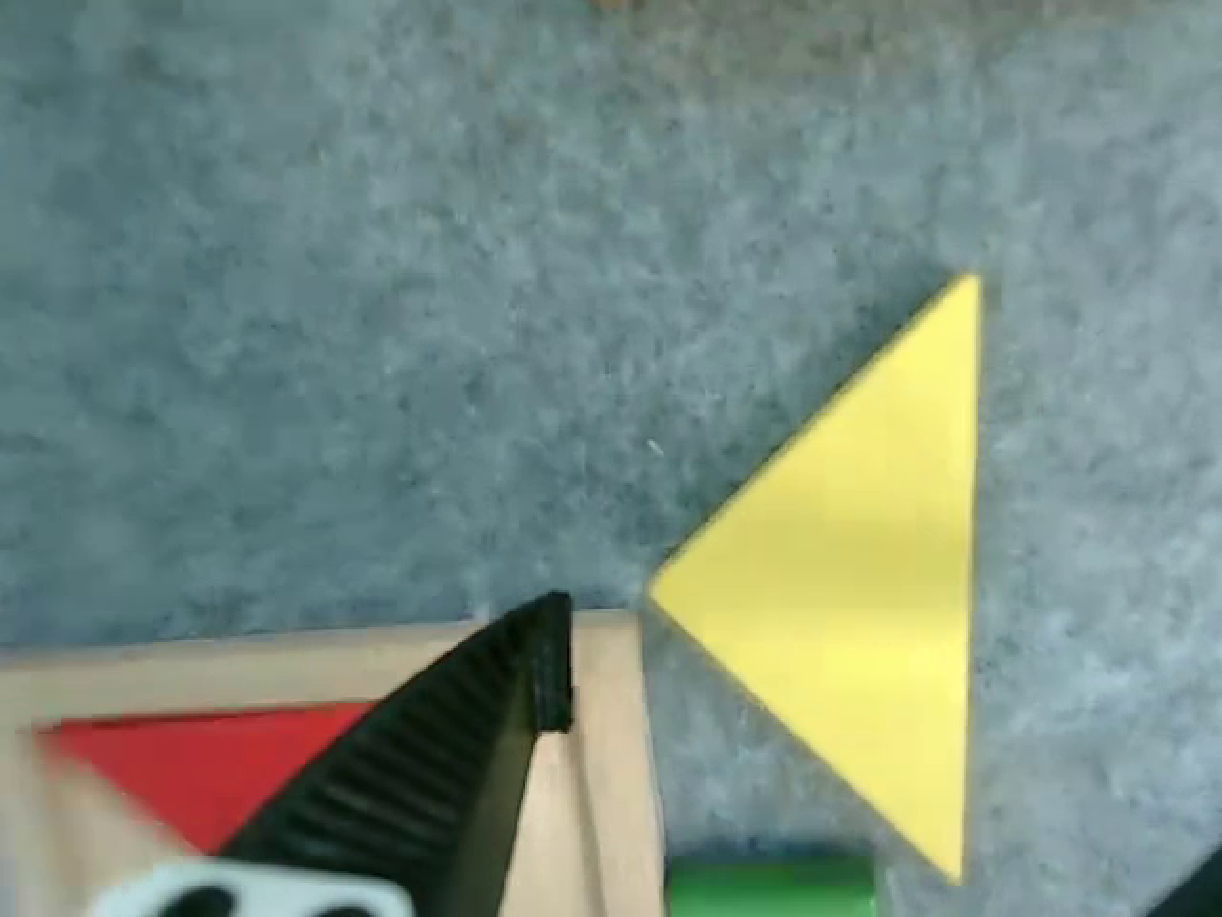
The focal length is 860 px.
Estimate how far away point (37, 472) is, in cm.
16.0
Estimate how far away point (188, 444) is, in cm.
15.5
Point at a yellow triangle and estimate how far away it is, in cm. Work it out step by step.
Location: (860, 554)
Opposite edges: (660, 570), (973, 580)
Size in the image = sqrt((973 - 660)^2 + (580 - 570)^2) = 313 px
True size: about 5.1 cm
Distance = focal length * true size / size in the image = 860 * 5.1 / 313 = 14.0 cm
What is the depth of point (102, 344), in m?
0.154
